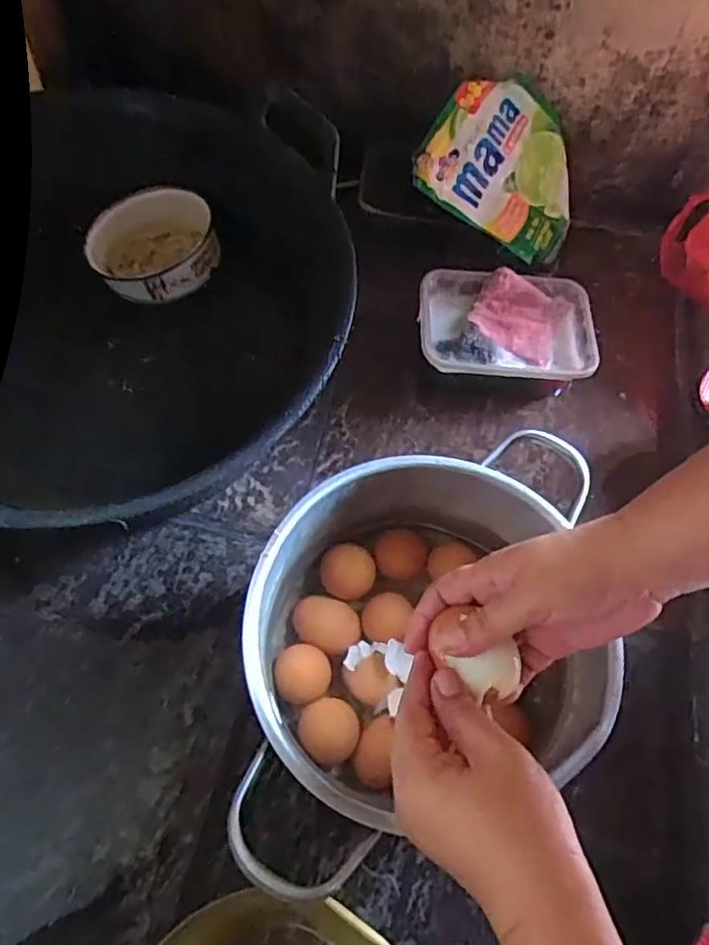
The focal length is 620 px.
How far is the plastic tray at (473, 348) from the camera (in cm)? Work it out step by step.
Edges: (417, 319), (595, 331)
Actual size ≈ 17.7 cm
Size in the image = √((595 − 417)² + (331 − 319)²) = 178 px
Depth = focal length × actual size ÷ size in the image = 620 × 17.7 ÷ 178 = 61.7 cm
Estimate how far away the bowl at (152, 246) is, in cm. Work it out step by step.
Edges: (84, 249), (220, 249)
Actual size ≈ 12.8 cm
Size in the image = 220 − 84 = 136 px
Depth = focal length × actual size ÷ size in the image = 620 × 12.8 ÷ 136 = 58.4 cm
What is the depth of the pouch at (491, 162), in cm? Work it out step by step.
Edges: (424, 137), (567, 232)
Actual size ≈ 18.0 cm
Size in the image = √((567 − 424)² + (232 − 137)²) = 172 px
Depth = focal length × actual size ÷ size in the image = 620 × 18.0 ÷ 172 = 64.9 cm
